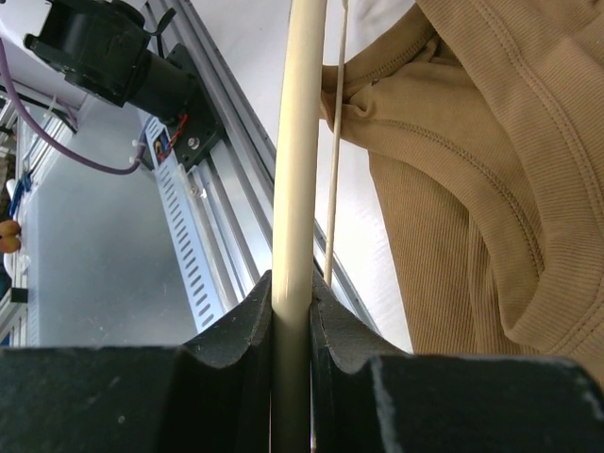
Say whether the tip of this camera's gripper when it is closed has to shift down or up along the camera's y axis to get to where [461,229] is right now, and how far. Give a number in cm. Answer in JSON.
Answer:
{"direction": "up", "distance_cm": 2.0}

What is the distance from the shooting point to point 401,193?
23.8 centimetres

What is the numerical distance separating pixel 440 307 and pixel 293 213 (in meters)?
0.137

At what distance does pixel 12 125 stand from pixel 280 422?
1.336 metres

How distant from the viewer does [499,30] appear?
0.178 meters

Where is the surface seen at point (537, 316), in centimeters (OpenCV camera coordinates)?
(9.1, 3.4, 14.1)

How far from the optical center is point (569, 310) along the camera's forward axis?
0.440ft

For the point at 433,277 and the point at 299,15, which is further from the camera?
the point at 433,277

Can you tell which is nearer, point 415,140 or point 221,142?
point 415,140

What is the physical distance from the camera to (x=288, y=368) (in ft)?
0.322

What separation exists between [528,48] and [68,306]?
2.007 feet

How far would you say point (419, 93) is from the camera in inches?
8.73

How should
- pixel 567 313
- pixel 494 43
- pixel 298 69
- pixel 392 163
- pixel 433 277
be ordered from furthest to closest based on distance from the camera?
pixel 392 163 > pixel 433 277 > pixel 494 43 > pixel 567 313 > pixel 298 69

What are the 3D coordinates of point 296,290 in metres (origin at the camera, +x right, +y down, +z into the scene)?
(-0.001, 0.017, 0.102)

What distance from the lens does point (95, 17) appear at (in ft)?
1.075

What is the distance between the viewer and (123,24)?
34.2cm

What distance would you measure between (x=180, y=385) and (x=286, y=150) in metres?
0.085

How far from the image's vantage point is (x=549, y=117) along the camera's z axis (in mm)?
163

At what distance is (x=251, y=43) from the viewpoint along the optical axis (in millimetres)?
404

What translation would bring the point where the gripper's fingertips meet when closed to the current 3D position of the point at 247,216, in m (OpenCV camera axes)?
(-0.046, -0.032, 0.192)

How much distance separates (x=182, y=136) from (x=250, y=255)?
0.189 m

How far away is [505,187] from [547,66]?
5.7 centimetres

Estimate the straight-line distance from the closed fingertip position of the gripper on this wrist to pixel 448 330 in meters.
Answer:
0.104

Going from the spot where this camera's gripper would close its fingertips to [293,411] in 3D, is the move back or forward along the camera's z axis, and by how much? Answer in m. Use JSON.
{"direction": "back", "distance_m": 0.052}

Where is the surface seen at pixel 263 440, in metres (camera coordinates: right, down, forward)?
(-0.008, 0.045, 0.078)

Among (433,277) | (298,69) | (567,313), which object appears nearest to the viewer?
(298,69)
